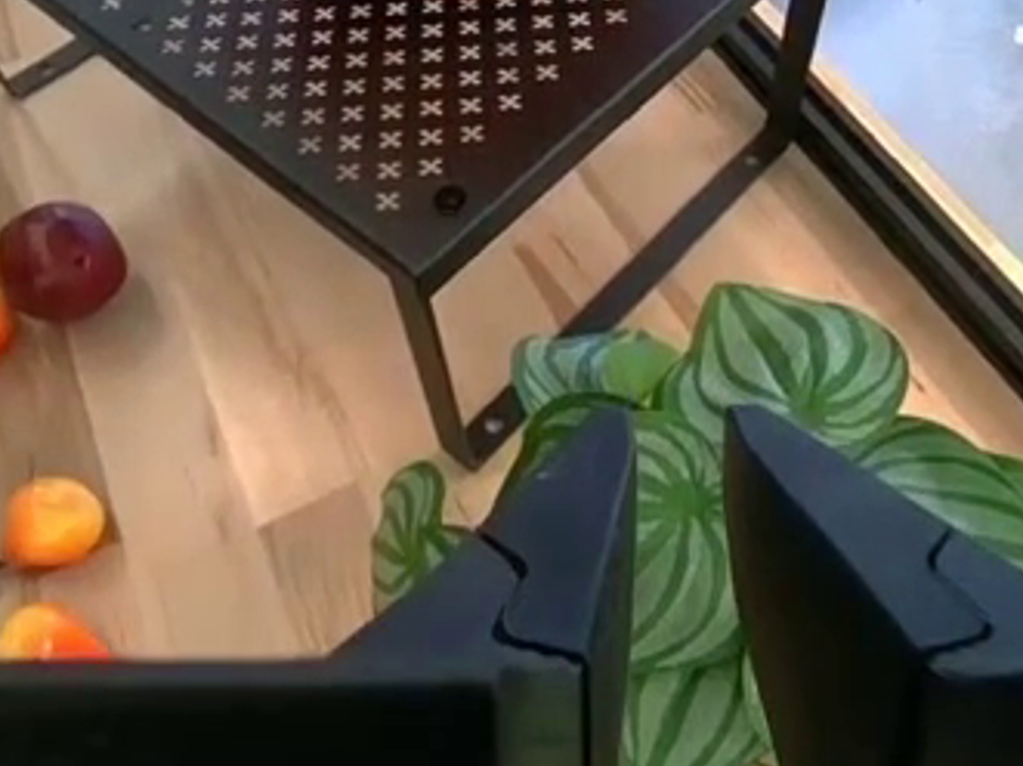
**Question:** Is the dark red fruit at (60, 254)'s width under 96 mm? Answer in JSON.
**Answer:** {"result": true}

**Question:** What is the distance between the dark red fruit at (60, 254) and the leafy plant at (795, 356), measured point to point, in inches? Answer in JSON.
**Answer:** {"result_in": 11.6}

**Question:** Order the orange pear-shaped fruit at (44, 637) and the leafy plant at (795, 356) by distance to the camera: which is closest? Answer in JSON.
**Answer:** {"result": "leafy plant"}

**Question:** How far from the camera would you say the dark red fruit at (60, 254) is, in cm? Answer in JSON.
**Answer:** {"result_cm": 38.3}

